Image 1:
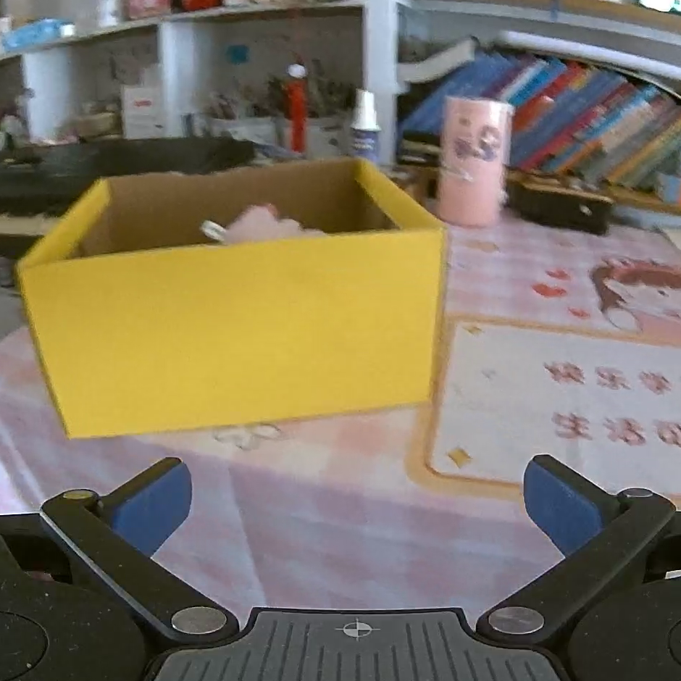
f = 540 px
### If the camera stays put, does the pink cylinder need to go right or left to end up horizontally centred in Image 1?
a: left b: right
a

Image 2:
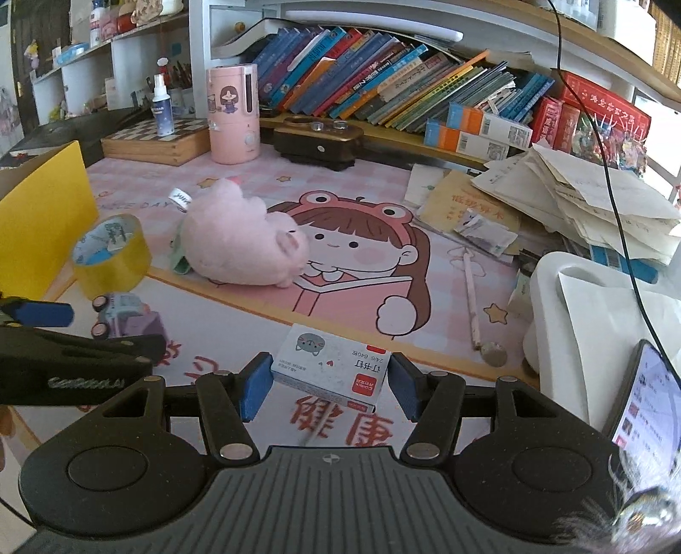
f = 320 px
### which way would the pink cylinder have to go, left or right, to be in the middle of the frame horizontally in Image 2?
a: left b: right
b

